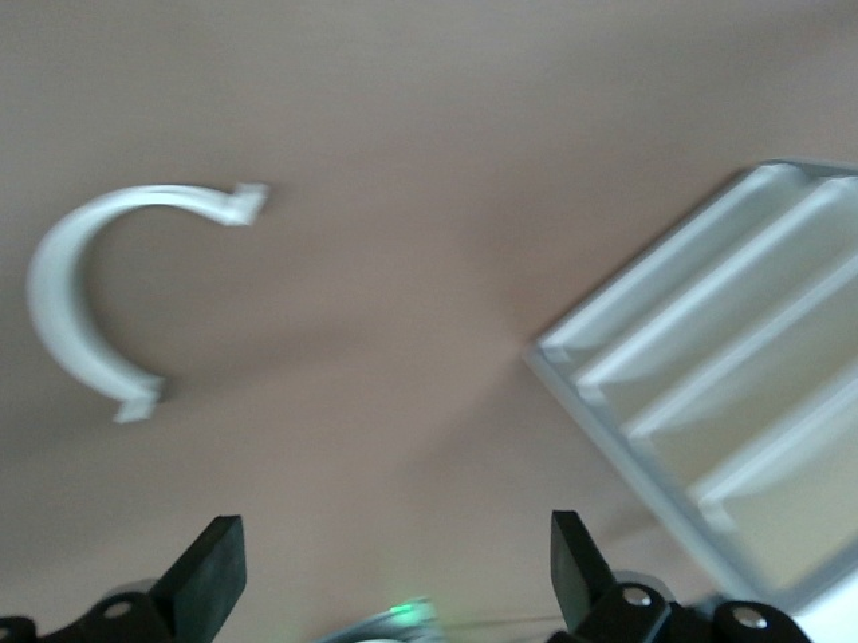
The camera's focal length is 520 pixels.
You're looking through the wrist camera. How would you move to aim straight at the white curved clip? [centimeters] 24.3 centimeters left, 3.9 centimeters up.
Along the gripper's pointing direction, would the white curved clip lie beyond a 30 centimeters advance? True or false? False.
